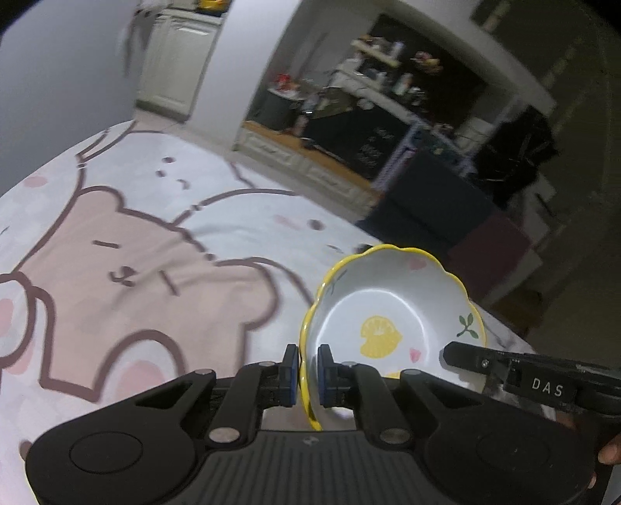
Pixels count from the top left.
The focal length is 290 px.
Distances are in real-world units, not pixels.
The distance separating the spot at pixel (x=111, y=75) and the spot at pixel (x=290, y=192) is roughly 721 mm.
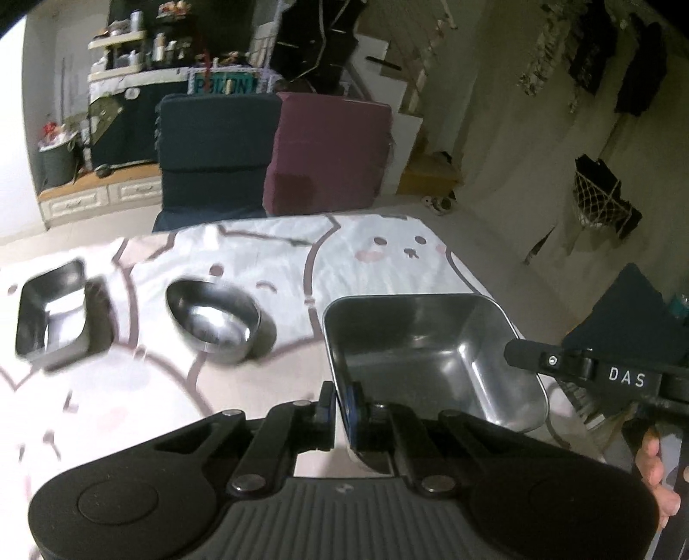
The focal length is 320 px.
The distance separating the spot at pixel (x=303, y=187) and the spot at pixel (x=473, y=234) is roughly 1383 mm.
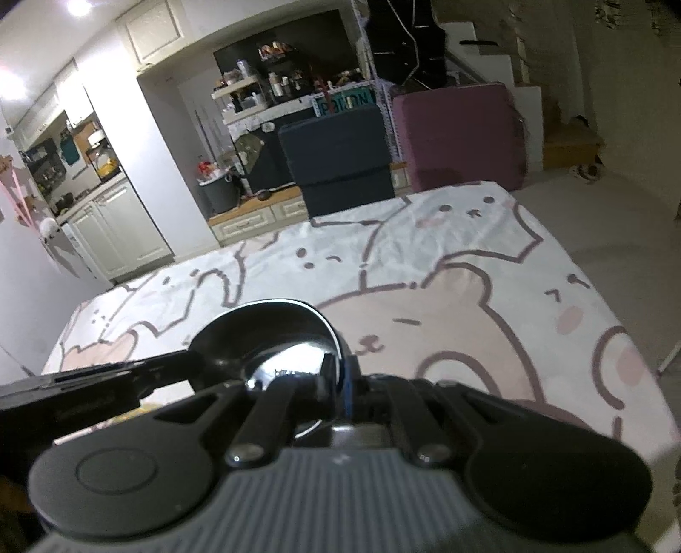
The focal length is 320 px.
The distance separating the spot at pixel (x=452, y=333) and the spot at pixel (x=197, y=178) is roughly 2308 mm.
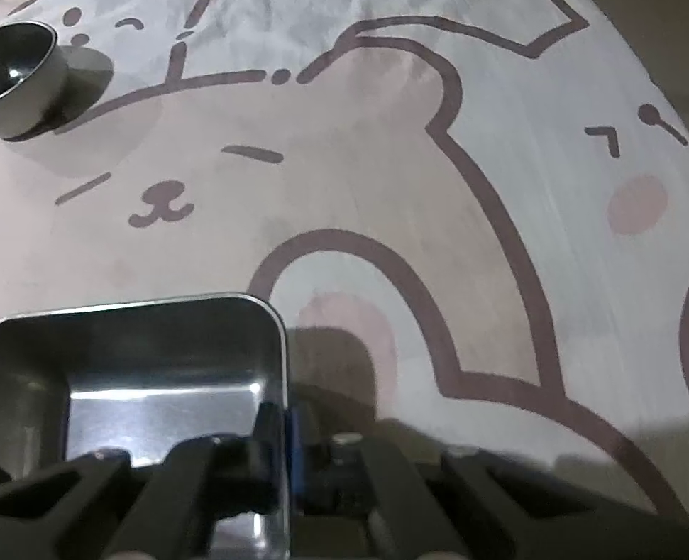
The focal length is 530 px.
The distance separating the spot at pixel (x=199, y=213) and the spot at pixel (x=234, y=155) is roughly 40 mm.
